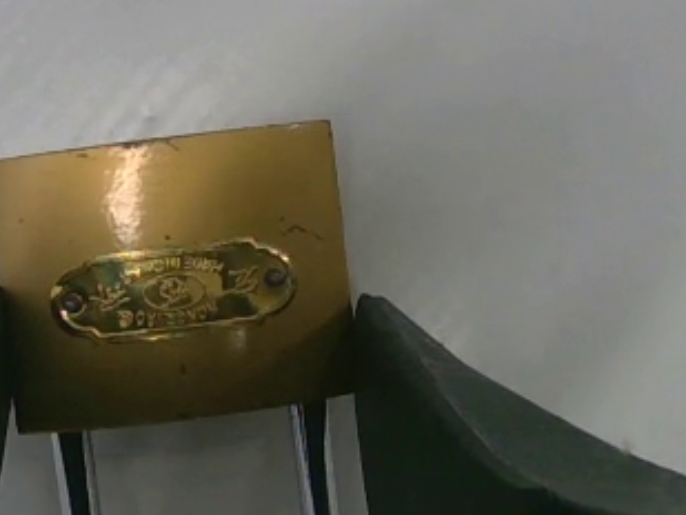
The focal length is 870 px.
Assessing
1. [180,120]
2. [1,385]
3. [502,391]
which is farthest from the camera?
[180,120]

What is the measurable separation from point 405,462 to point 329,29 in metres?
0.080

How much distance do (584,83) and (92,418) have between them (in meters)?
0.105

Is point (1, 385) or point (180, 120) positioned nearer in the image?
point (1, 385)

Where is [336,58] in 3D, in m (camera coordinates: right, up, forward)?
(-0.001, 0.036, 0.158)

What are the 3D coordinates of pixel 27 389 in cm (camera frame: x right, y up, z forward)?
(-5.0, -2.1, 13.4)

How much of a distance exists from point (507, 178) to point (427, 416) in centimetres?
7.2

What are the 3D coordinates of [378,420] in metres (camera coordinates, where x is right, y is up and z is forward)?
(0.005, -0.024, 0.132)

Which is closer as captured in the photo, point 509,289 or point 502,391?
point 502,391

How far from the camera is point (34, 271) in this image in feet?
0.436

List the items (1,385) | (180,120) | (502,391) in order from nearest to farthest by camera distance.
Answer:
(502,391) → (1,385) → (180,120)

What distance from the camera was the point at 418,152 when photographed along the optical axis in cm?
16.1

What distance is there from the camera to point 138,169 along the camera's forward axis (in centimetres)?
13.3

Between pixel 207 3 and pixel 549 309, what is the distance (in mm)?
84

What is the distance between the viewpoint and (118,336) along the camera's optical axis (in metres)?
0.134

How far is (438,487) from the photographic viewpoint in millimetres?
99

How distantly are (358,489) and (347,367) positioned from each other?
33mm

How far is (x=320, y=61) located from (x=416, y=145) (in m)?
0.023

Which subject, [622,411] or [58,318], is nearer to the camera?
[58,318]

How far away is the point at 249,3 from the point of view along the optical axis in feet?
0.511

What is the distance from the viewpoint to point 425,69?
16.1cm

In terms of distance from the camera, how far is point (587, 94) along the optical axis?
0.165m

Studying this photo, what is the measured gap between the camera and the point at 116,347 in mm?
134
